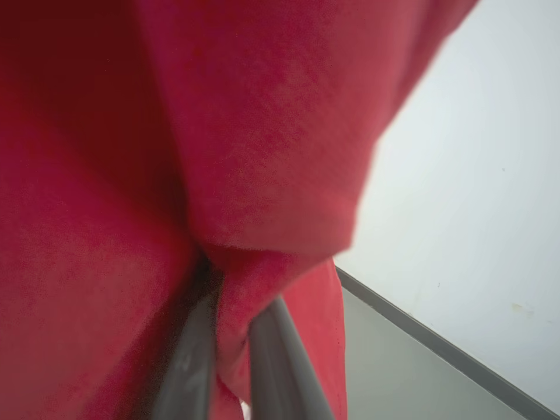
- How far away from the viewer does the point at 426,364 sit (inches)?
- around 24.4 inches
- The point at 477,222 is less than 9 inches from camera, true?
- no
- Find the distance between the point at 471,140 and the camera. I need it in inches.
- around 20.1 inches
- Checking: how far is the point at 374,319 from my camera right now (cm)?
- around 73.0 centimetres
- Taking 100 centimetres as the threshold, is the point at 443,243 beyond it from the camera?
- no
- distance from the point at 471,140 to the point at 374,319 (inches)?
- around 18.1 inches
